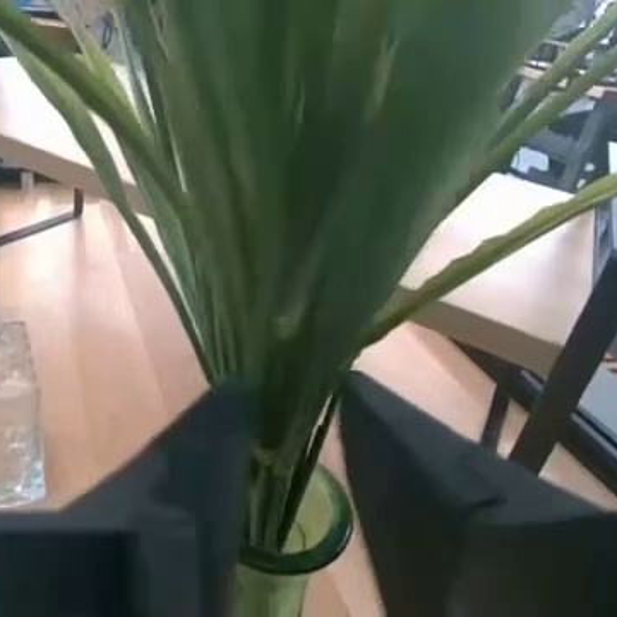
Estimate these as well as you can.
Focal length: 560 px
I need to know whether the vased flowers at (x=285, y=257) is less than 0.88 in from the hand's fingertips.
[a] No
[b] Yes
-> a
